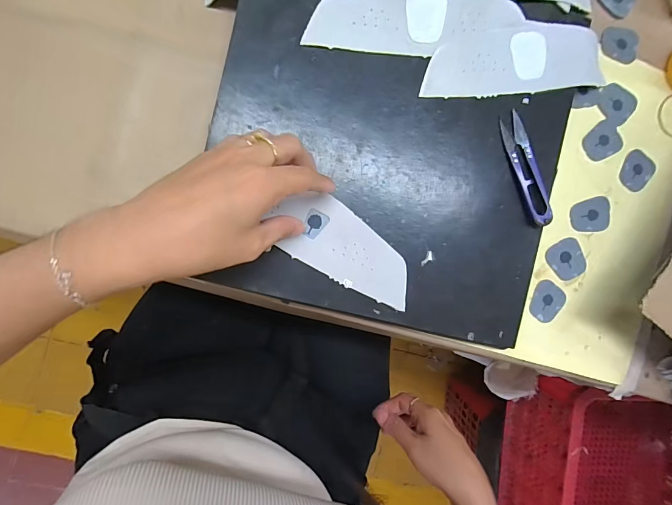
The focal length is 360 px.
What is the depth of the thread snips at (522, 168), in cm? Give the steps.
Endpoints: (511, 111), (549, 224)
Physical size ≈ 10.4 cm
Apparent size = √((549 − 511)² + (224 − 111)²) = 119 px
Distance = focal length × physical size / apparent size = 360 × 10.4 / 119 = 31.5 cm
